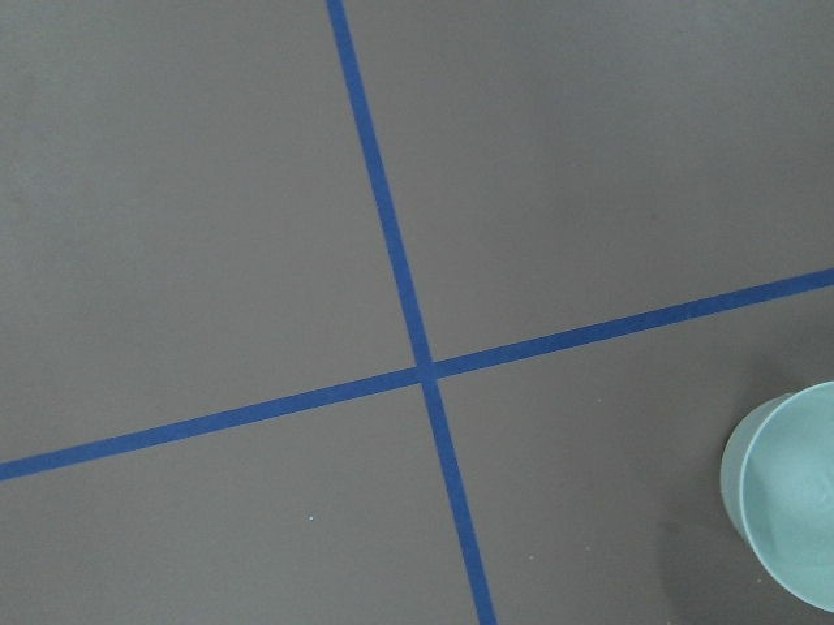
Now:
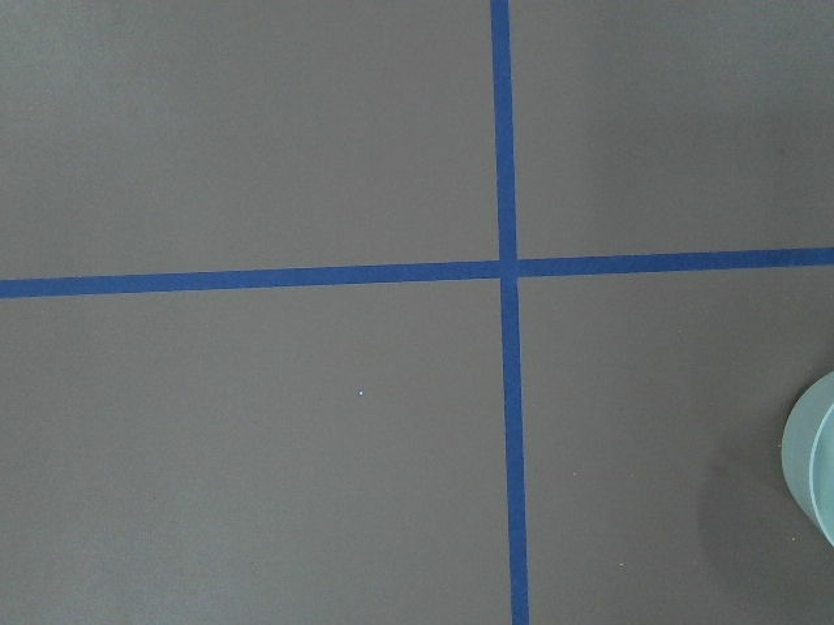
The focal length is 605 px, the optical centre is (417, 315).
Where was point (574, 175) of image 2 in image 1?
[469, 275]
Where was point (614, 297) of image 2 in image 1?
[530, 380]
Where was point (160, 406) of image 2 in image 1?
[121, 570]
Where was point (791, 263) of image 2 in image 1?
[687, 316]
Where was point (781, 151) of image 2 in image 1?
[652, 217]
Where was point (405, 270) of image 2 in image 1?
[331, 393]
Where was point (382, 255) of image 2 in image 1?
[307, 384]
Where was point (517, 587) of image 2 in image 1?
out of view
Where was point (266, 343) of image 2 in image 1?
[212, 488]
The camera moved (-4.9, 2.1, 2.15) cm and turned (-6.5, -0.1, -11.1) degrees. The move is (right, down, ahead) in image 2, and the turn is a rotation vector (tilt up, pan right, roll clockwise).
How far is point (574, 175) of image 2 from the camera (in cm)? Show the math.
In image 1: (469, 275)
Lens distortion: small
Corrected for the turn = (469, 275) rotated by (6.5, 0.1, 11.1) degrees = (484, 217)
Shift in x = 484 − 574 = -90 px
Pixels from centre = 484 − 417 = 67 px
Depth = (focal length × move right − pixels from centre × move ahead) ÷ shift = (605 × (-4.9) − 67 × 2.15) ÷ (-90) = (-2964.5 − 144.05) ÷ (-90) = -3108.55 ÷ (-90) = 34.5 cm
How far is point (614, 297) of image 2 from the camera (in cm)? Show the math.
In image 1: (530, 380)
Lens distortion: small
Corrected for the turn = (530, 380) rotated by (6.5, 0.1, 11.1) degrees = (522, 332)
Shift in x = 522 − 614 = -92 px
Pixels from centre = 522 − 417 = 105 px
Depth = (focal length × move right − pixels from centre × move ahead) ÷ shift = (605 × (-4.9) − 105 × 2.15) ÷ (-92) = (-2964.5 − 225.75) ÷ (-92) = -3190.25 ÷ (-92) = 34.7 cm
